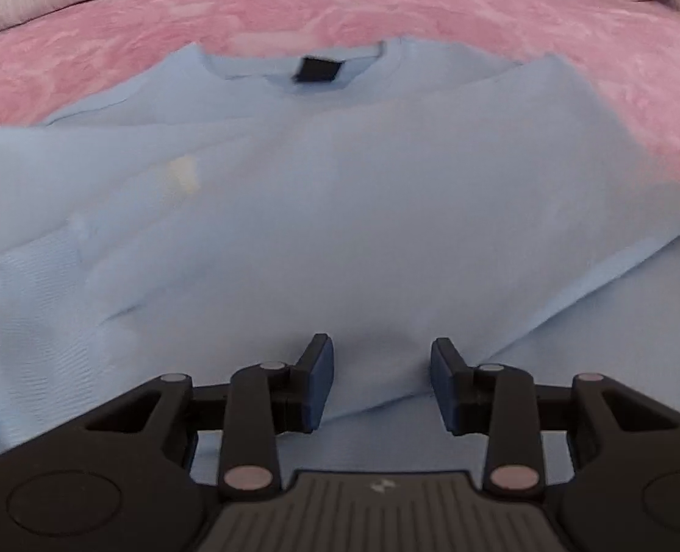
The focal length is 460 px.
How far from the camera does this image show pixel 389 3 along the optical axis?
45.2 cm

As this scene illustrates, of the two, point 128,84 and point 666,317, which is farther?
point 128,84

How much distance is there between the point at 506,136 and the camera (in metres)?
0.247

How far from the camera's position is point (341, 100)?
0.958ft

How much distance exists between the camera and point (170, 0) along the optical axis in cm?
43.4

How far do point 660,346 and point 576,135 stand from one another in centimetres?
15.2

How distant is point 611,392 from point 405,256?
0.114m

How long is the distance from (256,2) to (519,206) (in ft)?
1.288

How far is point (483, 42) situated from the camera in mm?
402

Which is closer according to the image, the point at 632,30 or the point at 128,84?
the point at 128,84

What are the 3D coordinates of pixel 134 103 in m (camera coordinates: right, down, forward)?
(-0.145, -0.116, 0.277)

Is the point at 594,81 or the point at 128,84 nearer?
the point at 128,84

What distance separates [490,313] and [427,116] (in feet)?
0.453

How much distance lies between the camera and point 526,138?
248 mm

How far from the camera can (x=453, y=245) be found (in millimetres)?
192

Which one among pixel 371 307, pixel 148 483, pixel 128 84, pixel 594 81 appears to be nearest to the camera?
pixel 148 483

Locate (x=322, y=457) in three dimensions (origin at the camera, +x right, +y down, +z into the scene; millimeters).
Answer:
(-6, 58, 139)

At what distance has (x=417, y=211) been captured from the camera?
0.667ft

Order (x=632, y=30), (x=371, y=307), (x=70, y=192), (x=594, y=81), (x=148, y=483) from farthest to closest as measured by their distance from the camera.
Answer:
(x=632, y=30) > (x=594, y=81) > (x=70, y=192) > (x=371, y=307) > (x=148, y=483)

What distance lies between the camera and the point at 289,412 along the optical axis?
0.100 meters

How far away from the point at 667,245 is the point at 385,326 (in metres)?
0.171

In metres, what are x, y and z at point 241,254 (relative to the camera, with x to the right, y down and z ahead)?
(-0.040, -0.008, 0.182)

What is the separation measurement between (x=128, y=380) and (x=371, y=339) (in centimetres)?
8.9
